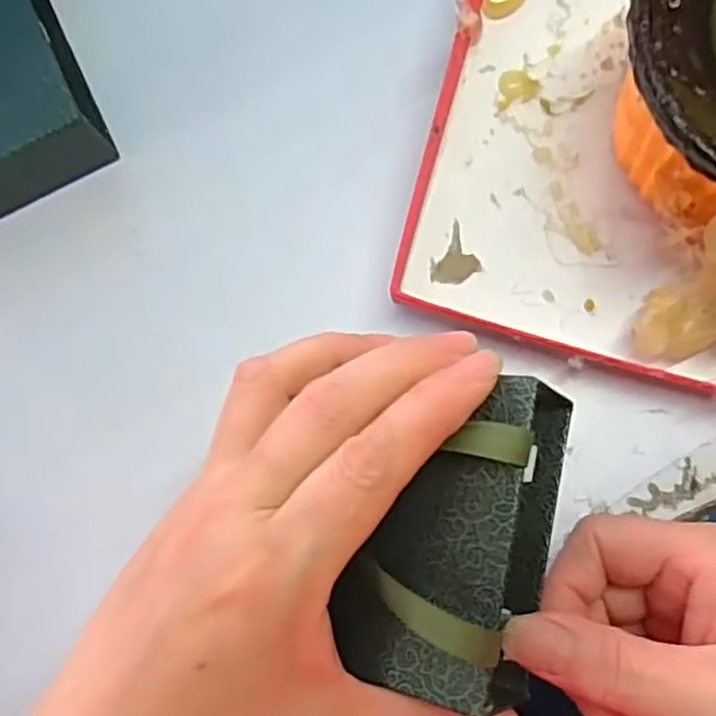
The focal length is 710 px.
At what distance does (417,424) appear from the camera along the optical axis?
18.4 centimetres

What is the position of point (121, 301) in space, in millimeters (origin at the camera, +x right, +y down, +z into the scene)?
(-111, -24, 345)

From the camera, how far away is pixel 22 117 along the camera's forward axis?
0.313 meters

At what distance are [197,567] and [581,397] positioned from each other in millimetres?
182

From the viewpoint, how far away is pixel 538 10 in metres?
0.313

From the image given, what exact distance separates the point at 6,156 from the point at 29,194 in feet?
0.053

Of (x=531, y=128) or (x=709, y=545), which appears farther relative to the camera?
(x=531, y=128)

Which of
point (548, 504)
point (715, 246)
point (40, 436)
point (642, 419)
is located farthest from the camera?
point (40, 436)

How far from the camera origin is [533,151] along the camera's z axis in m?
0.309

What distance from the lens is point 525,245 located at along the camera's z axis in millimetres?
304

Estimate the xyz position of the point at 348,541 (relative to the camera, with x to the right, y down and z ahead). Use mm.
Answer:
(-2, 48, 180)

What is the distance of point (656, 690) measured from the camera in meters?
0.180

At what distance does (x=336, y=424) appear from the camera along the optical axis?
19.0 cm

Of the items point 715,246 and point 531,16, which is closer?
point 715,246

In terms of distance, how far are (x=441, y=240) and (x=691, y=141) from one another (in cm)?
10.5

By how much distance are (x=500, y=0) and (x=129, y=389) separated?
23.2cm

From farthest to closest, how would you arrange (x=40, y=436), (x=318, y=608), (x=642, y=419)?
1. (x=40, y=436)
2. (x=642, y=419)
3. (x=318, y=608)

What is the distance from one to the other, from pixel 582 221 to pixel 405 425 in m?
0.161

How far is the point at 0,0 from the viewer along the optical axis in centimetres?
32.0

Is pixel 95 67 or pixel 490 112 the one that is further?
pixel 95 67

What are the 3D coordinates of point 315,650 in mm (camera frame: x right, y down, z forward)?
(-11, 79, 183)

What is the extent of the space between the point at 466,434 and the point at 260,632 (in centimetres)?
7.5

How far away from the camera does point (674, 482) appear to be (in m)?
0.284
